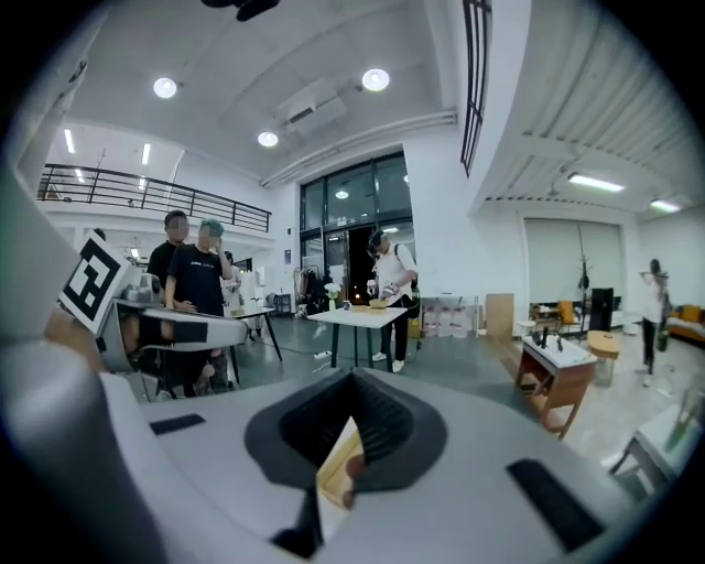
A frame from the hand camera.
<question>Could you estimate how far the surface at (268, 336) is from the camera?</question>
<answer>About 3.0 meters from the camera.</answer>
<question>Quick check: how far is the surface at (256, 266) from the surface at (502, 278)?</question>
<answer>Roughly 7.1 meters.</answer>
<question>What distance separates the surface at (313, 176) from the camera?</question>
<answer>Roughly 4.6 meters.</answer>
